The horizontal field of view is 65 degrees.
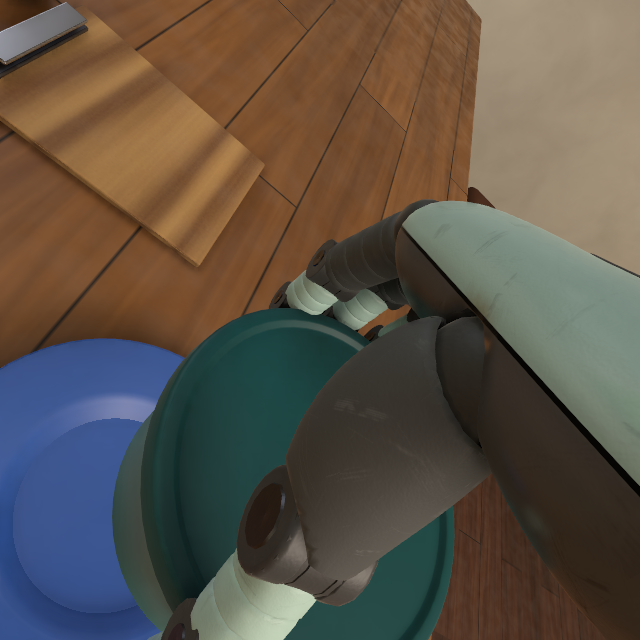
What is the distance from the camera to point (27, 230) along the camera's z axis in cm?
31.3

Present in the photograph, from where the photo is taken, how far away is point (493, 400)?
2.65 inches

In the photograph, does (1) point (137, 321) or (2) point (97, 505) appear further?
(1) point (137, 321)

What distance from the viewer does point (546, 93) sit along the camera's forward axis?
8.820 ft

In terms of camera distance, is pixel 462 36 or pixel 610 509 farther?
pixel 462 36

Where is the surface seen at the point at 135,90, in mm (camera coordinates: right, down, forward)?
(-155, -193, 419)

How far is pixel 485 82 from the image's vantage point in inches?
107.24

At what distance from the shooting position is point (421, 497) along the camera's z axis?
0.256ft

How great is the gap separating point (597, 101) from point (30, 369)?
3.131m

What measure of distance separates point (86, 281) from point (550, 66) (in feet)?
9.659

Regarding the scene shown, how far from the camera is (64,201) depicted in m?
0.338

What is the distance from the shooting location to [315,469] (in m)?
0.084

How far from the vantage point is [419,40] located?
3.283ft

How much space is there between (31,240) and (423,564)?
0.291 metres

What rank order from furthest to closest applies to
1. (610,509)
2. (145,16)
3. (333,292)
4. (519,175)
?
(519,175), (145,16), (333,292), (610,509)

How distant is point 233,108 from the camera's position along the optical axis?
19.90 inches

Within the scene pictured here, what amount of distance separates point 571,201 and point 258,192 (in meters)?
3.119

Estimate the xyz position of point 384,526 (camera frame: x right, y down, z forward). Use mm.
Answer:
(11, 34, 81)

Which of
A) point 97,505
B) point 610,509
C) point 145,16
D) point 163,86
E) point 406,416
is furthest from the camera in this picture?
point 145,16

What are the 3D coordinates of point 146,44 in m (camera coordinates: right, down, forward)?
(-0.161, -0.256, 0.462)

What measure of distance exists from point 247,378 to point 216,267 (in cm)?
26.3

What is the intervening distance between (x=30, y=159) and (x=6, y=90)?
0.052 m

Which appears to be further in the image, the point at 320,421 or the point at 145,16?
the point at 145,16
